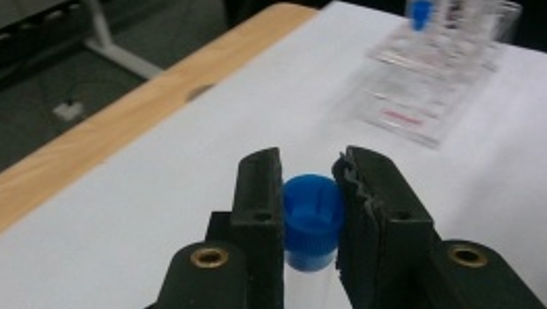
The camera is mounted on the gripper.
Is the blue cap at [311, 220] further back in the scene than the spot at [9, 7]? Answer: No.
